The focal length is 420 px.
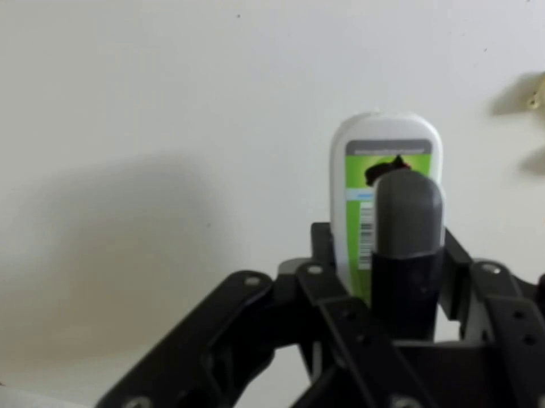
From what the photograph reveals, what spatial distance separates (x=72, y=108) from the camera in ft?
0.741

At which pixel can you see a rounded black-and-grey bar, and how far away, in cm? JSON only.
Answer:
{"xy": [407, 221], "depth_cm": 11.9}

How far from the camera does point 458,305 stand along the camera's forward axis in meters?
0.131

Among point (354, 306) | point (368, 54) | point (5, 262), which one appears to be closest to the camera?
point (354, 306)

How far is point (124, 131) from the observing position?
226mm

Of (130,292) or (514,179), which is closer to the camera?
(514,179)

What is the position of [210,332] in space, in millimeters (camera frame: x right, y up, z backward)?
(-14, -30, -98)

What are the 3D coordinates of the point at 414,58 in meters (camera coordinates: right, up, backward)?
(0.070, 0.072, -0.201)

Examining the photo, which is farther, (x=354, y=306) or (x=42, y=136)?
(x=42, y=136)

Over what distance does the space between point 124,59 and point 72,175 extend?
0.227 feet

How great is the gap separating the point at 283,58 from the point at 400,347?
157 millimetres

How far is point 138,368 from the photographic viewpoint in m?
0.089

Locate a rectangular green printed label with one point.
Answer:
[364, 229]

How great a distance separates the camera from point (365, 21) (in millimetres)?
200

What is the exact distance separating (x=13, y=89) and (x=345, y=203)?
19.0 cm

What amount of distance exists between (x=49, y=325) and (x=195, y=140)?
5.72 inches

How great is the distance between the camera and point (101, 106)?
22.4cm

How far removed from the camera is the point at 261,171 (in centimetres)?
22.2

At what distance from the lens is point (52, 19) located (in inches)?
8.52
